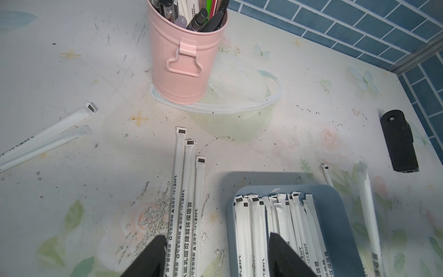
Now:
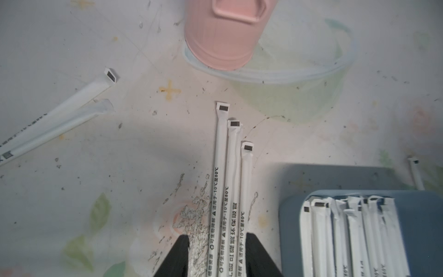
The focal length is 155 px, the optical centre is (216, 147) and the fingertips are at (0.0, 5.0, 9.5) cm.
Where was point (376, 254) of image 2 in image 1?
[299, 236]
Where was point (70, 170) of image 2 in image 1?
[50, 181]
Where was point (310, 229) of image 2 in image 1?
[249, 219]
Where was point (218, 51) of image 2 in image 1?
[176, 92]
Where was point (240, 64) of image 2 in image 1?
[195, 100]
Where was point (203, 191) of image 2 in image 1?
[164, 194]
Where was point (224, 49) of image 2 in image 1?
[180, 90]
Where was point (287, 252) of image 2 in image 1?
[232, 239]
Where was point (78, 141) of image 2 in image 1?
[58, 158]
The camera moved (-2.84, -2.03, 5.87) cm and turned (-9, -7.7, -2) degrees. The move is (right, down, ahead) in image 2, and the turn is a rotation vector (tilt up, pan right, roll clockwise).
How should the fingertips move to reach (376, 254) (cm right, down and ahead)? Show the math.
Same point in image 1: (299, 236)
Lens distortion: small
Without the rotation = (299, 236) rotated by (9, 7.7, 2) degrees = (317, 215)
Shift in x = 317 - 376 = -59 px
Pixels from centre = 317 - 216 = 101 px
Depth = (focal length · move right - pixels from centre · move ahead) / shift = (155 · (-2.84) - 101 · 5.87) / (-59) = (-440.2 - 592.87) / (-59) = -1033.07 / (-59) = 17.5 cm
Right of the camera ≈ 18.2 cm
Down from the camera ≈ 11.2 cm
From the fingertips = (right, down, depth) - fingertips = (18.2, 11.2, 17.5) - (0.0, 5.0, 9.5) = (18.2, 6.2, 8.0) cm
Between the fingers? no
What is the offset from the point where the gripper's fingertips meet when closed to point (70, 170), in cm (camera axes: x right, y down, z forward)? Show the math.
Same point in image 1: (50, 181)
Lens distortion: small
Without the rotation = (50, 181) rotated by (9, 7.7, 2) degrees = (91, 149)
Shift in x = 91 - 70 = 21 px
Pixels from centre = 91 - 216 = -125 px
Depth = (focal length · move right - pixels from centre · move ahead) / shift = (155 · (-2.84) - (-125) · 5.87) / 21 = (-440.2 - (-733.75)) / 21 = 293.55 / 21 = 14.0 cm
Right of the camera ≈ -13.1 cm
Down from the camera ≈ 1.8 cm
From the fingertips = (right, down, depth) - fingertips = (-13.1, 1.8, 14.0) - (0.0, 5.0, 9.5) = (-13.1, -3.2, 4.5) cm
Between the fingers? no
